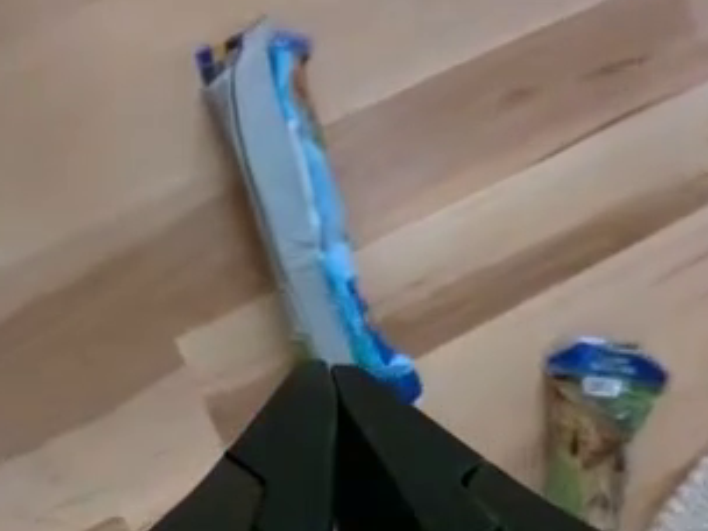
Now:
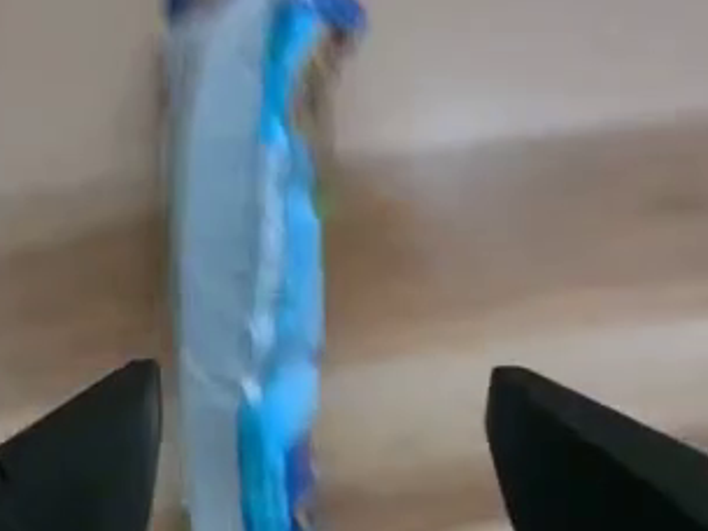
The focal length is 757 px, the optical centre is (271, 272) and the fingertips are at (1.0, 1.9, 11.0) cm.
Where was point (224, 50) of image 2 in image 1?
[248, 79]
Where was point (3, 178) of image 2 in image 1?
[140, 193]
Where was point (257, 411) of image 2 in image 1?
[326, 265]
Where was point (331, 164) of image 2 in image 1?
[316, 131]
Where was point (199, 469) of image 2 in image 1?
[306, 305]
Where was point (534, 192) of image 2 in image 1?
[432, 113]
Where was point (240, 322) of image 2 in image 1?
[302, 216]
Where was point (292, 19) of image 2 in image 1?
[277, 54]
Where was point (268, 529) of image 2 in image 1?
[355, 330]
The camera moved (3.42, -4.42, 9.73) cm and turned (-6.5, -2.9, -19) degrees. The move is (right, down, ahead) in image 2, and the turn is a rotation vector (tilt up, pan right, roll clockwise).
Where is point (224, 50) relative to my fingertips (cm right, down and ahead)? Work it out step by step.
In image 1: (248, 79)
Lens distortion: small
Without the rotation = (248, 79) rotated by (6.5, 2.9, 19) degrees = (367, -5)
Shift in x = 367 − 224 = 143 px
Pixels from centre = 367 − 271 = 96 px
Depth = (focal length × move right − pixels from centre × move ahead) ÷ shift = (757 × 3.42 − 96 × 9.73) ÷ 143 = (2588.94 − 934.08) ÷ 143 = 1654.86 ÷ 143 = 11.6 cm
Right of the camera = (x − centre x) × depth ÷ focal length = (224 − 271) × 11.6 ÷ 757 = -0.7 cm
Down from the camera = (y − centre y) × depth ÷ focal length = (50 − 272) × 11.6 ÷ 757 = -3.4 cm
From the fingertips = (right, down, depth) − fingertips = (-0.7, -3.4, 11.6) − (1.0, 1.9, 11.0) = (-1.7, -5.3, 0.6) cm
If I closed now, would that point be between the fingertips? no
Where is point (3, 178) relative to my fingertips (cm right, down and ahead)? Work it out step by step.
In image 1: (140, 193)
Lens distortion: small
Without the rotation = (140, 193) rotated by (6.5, 2.9, 19) degrees = (224, 74)
Shift in x = 224 − 3 = 221 px
Pixels from centre = 224 − 271 = -47 px
Depth = (focal length × move right − pixels from centre × move ahead) ÷ shift = (757 × 3.42 − (-47) × 9.73) ÷ 221 = (2588.94 − (-457.31)) ÷ 221 = 3046.25 ÷ 221 = 13.8 cm
Right of the camera = (x − centre x) × depth ÷ focal length = (3 − 271) × 13.8 ÷ 757 = -4.9 cm
Down from the camera = (y − centre y) × depth ÷ focal length = (178 − 272) × 13.8 ÷ 757 = -1.7 cm
From the fingertips = (right, down, depth) − fingertips = (-4.9, -1.7, 13.8) − (1.0, 1.9, 11.0) = (-5.9, -3.6, 2.8) cm
If I closed now, would that point be between the fingertips? no
